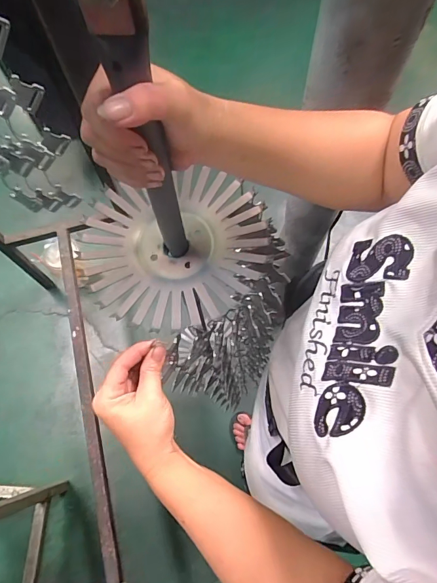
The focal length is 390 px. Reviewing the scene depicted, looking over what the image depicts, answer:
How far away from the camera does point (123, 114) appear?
22.0cm

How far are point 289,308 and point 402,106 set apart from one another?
0.972ft

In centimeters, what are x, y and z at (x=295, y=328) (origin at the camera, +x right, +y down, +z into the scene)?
(8.7, 4.2, 44.1)

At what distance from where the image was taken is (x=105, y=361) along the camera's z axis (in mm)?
1361

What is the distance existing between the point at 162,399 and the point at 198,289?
11.7 cm

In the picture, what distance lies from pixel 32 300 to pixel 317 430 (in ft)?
4.78

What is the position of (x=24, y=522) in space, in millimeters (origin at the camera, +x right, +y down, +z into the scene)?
(-586, 698, 1154)

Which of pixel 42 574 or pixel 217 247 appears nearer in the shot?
pixel 217 247

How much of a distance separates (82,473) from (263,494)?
2.980 feet

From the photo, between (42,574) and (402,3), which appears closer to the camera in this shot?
(402,3)

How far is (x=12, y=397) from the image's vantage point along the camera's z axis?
132.3 centimetres

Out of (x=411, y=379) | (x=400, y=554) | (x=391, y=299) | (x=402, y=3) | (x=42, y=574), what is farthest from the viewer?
(x=42, y=574)

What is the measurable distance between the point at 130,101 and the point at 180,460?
0.30 meters

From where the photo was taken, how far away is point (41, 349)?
54.83 inches

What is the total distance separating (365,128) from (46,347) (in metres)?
1.33

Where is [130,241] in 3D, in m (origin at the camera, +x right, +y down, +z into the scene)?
(-0.098, -0.055, 0.429)

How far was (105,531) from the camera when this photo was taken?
88.5 cm

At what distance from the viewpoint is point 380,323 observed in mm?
280

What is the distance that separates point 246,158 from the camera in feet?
1.08

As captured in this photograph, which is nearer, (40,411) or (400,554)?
(400,554)

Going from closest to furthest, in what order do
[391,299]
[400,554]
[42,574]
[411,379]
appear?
[400,554], [411,379], [391,299], [42,574]

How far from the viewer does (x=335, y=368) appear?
28.2cm

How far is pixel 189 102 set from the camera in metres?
0.25
